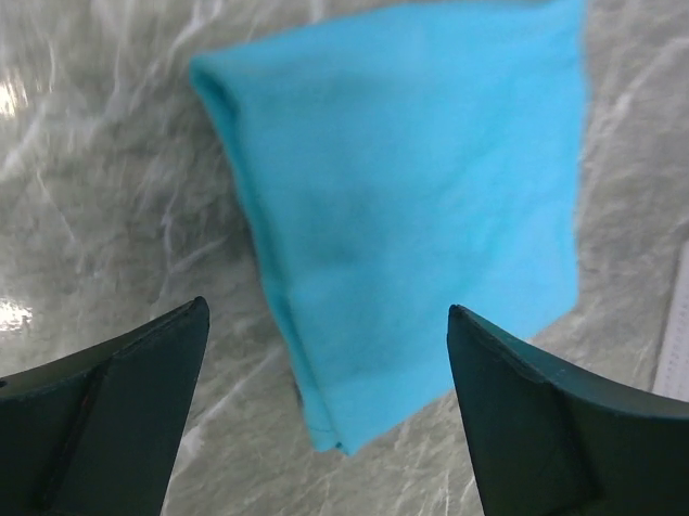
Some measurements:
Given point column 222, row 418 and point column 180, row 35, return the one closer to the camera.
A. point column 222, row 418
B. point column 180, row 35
B. point column 180, row 35
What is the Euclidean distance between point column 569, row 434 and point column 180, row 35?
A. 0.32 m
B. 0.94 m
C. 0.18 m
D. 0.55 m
C. 0.18 m
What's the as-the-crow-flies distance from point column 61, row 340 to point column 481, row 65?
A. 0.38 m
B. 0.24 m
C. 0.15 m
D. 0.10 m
B. 0.24 m
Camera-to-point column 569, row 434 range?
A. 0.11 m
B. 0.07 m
B. 0.07 m
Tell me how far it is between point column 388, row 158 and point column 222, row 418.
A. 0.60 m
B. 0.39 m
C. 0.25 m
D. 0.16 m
D. 0.16 m
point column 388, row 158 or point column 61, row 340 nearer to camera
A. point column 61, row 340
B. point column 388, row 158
A. point column 61, row 340
